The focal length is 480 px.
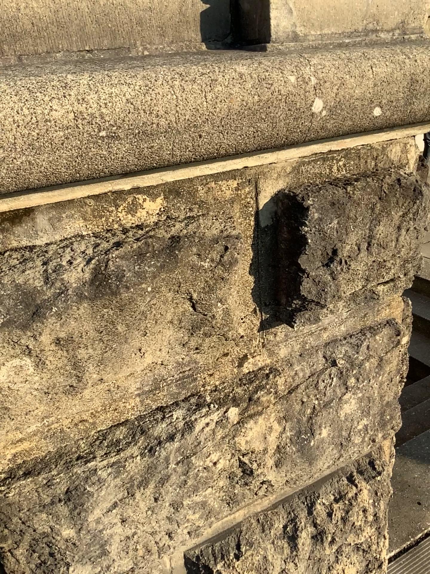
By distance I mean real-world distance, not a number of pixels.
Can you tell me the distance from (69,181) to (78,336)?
24 cm

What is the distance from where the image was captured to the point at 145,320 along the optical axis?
825 mm

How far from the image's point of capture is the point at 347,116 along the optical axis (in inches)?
33.4

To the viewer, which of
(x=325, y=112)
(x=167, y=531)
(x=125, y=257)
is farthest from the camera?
(x=167, y=531)

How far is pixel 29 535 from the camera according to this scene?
36.4 inches

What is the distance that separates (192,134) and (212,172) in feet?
0.61

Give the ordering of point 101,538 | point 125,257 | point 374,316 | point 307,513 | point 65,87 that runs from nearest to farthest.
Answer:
point 65,87
point 125,257
point 101,538
point 374,316
point 307,513

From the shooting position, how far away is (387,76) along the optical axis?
2.84ft

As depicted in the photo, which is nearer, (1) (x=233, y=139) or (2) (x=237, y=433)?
(1) (x=233, y=139)

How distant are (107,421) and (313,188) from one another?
65 cm

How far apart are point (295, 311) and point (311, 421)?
32cm

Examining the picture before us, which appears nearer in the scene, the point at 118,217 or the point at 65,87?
the point at 65,87

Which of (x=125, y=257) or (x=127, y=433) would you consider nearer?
(x=125, y=257)

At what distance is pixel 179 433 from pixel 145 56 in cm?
74

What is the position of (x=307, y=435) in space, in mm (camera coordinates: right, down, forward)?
(232, 385, 1188)

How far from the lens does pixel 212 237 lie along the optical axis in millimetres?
845

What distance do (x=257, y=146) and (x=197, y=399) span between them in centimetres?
57

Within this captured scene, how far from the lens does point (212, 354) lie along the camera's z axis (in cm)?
106

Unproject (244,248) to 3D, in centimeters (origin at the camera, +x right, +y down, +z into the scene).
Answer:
(6, -7, 97)

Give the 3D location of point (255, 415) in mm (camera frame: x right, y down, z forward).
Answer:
(95, 307, 1090)

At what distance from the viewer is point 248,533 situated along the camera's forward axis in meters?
1.27

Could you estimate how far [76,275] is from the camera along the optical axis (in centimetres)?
72

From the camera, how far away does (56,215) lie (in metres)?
0.80
